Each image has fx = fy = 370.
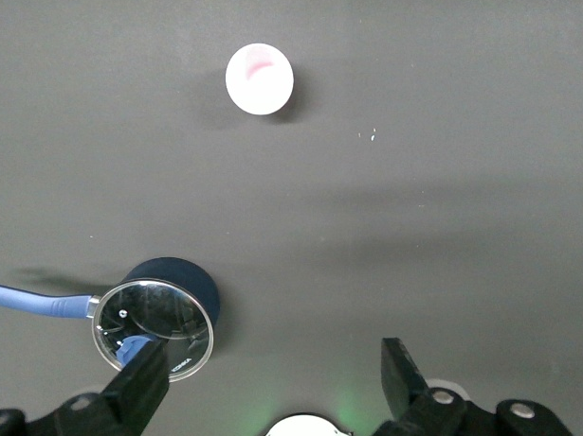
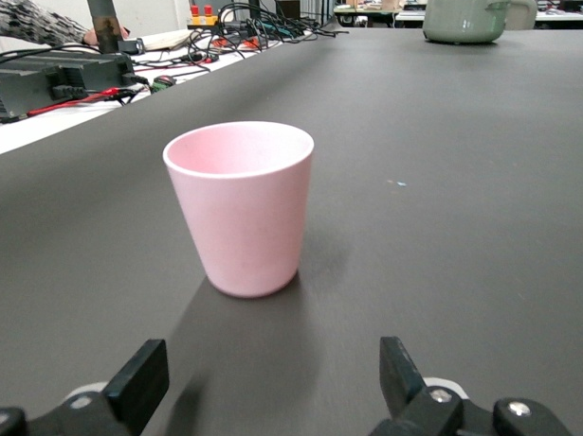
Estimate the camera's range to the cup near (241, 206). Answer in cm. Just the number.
16.7
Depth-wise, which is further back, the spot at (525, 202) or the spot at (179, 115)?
spot at (179, 115)
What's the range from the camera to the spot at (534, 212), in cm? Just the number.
27.9
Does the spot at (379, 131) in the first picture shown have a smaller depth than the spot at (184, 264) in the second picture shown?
nope
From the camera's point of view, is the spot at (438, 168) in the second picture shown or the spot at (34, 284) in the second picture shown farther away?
spot at (438, 168) in the second picture shown
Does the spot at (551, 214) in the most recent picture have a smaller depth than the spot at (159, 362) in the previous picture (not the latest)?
nope
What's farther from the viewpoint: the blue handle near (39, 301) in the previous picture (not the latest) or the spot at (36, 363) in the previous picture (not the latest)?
spot at (36, 363) in the previous picture (not the latest)
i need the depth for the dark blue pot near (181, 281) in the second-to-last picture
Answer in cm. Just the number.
51.9
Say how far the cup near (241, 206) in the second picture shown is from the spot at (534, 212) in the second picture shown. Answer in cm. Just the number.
23.9
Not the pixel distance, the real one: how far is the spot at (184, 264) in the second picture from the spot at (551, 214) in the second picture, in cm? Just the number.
27.2
